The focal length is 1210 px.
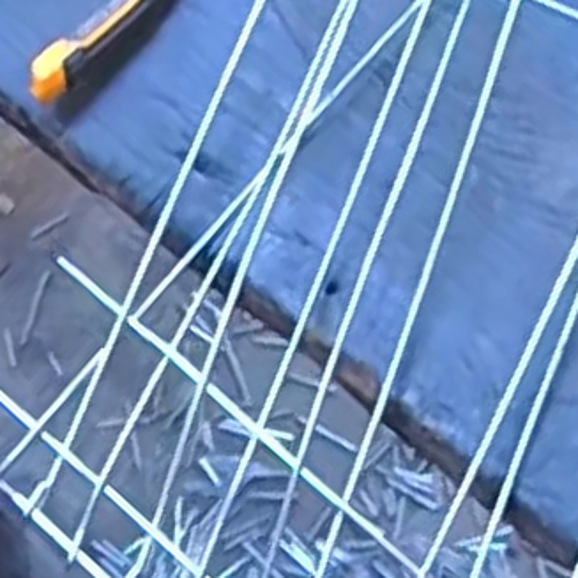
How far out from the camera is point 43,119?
55.7 centimetres

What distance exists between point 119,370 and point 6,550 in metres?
0.21

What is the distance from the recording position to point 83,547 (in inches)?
33.97

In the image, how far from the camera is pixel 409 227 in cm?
51.3

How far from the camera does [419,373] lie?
49.1cm

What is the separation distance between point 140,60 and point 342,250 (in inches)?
5.52

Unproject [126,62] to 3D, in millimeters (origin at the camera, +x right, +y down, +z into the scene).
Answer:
(-76, -106, 562)

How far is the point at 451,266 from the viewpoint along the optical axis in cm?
50.2

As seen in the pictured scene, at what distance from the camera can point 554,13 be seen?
56.3 cm

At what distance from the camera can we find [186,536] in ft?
2.89

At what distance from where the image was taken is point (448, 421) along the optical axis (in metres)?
0.48

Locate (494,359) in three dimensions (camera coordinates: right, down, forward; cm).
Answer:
(8.2, 2.8, 48.9)

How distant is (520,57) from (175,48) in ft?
0.53

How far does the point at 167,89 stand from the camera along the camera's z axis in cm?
56.5

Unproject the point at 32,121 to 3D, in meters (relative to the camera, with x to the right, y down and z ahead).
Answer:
(-0.120, -0.079, 0.562)
